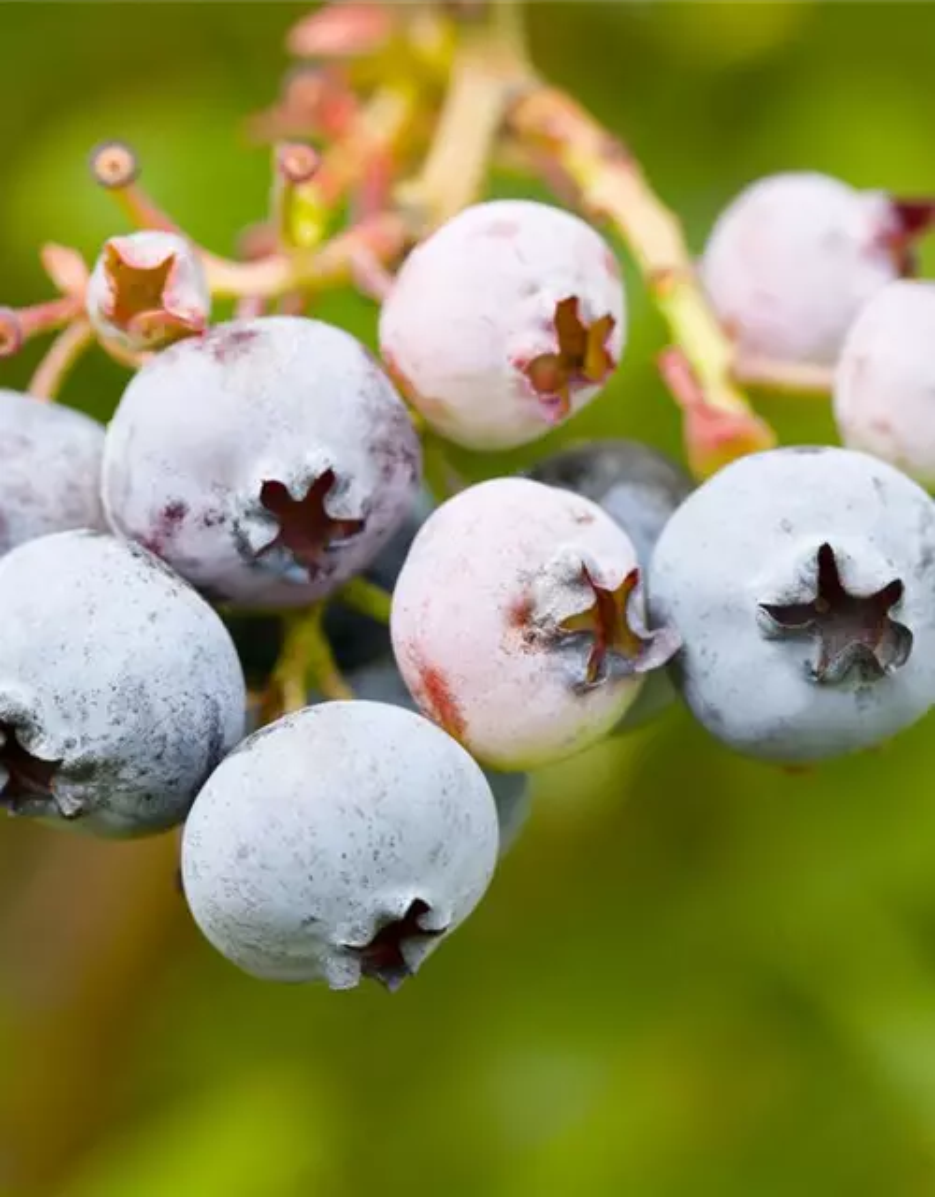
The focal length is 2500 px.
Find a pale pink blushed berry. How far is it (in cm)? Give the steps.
Location: (522, 621)
Endpoints: (496, 479), (552, 760)
Apparent span = sqrt((552 - 496)^2 + (760 - 479)^2) = 287 px
True span ≈ 1.3 cm
Depth = focal length * true span / apparent span = 2500 * 1.3 / 287 = 11.3 cm
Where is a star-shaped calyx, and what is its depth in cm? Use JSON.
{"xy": [846, 625], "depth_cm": 11.6}
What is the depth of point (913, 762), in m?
0.18
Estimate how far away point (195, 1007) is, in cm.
19.3
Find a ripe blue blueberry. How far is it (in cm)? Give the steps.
Location: (260, 459)
Endpoints: (103, 466), (417, 455)
Apparent span = sqrt((417 - 103)^2 + (466 - 455)^2) = 314 px
True span ≈ 1.4 cm
Depth = focal length * true span / apparent span = 2500 * 1.4 / 314 = 11.1 cm
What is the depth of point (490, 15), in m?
0.16
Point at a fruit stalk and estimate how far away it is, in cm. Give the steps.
Location: (651, 253)
Endpoints: (532, 77), (752, 447)
Apparent span = sqrt((752 - 532)^2 + (447 - 77)^2) = 430 px
True span ≈ 2.5 cm
Depth = focal length * true span / apparent span = 2500 * 2.5 / 430 = 14.5 cm
